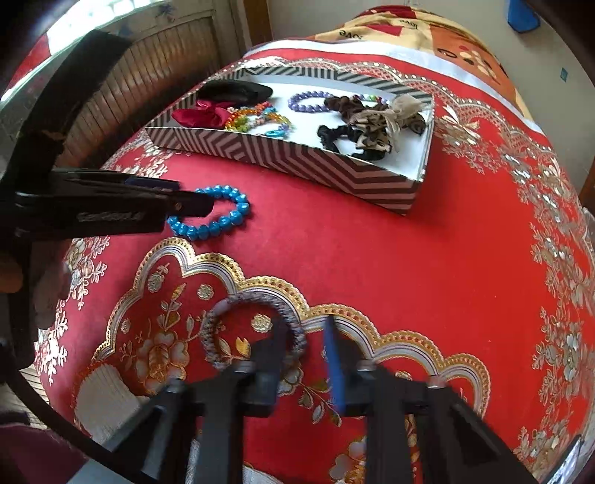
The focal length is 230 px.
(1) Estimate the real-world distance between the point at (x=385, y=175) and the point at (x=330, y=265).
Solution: My estimate is 70 mm.
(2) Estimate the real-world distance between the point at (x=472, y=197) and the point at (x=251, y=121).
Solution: My estimate is 255 mm.
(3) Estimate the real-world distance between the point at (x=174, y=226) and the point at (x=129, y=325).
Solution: My estimate is 86 mm.
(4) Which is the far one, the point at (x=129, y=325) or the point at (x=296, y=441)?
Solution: The point at (x=129, y=325), by depth.
